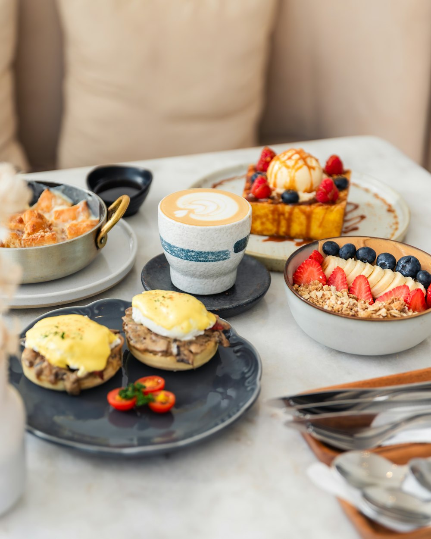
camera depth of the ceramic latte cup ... 34.2 in
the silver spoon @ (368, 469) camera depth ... 26.9 in
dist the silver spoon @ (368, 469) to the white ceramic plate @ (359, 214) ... 19.6 in
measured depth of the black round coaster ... 35.4 in
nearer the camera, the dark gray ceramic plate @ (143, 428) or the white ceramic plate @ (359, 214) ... The dark gray ceramic plate
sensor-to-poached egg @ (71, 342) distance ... 29.5 in
